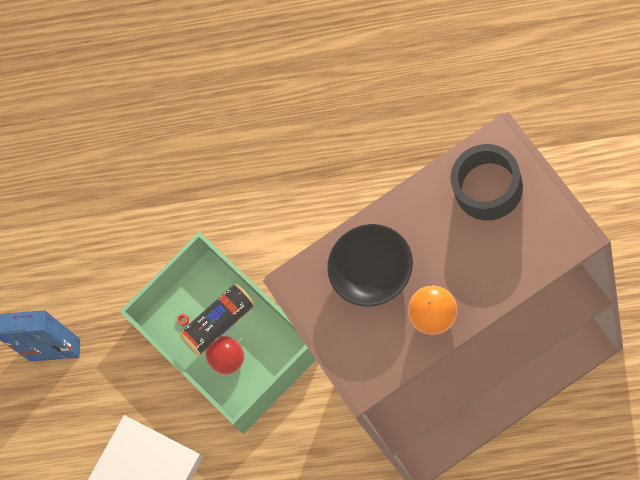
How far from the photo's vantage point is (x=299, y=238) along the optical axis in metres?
2.986

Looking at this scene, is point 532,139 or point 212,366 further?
point 532,139

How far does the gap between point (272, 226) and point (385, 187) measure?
8.52 inches

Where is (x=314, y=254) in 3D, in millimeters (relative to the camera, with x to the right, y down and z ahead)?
(-8, 21, 2369)

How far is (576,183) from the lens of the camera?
291.4 cm

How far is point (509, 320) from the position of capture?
100.91 inches

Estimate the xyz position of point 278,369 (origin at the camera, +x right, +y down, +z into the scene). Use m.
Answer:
(-0.073, 0.227, 2.910)

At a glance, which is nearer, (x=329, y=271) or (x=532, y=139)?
(x=329, y=271)

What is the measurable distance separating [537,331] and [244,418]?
571 millimetres

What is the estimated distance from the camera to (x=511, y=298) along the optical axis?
2.289 metres

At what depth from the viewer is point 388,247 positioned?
7.678ft

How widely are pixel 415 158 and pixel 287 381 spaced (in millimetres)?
1159

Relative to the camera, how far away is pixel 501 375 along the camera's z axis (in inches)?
99.89

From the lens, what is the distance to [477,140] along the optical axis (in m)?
2.376

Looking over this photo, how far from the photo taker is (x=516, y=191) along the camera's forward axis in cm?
229.4

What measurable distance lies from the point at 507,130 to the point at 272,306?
67.6cm
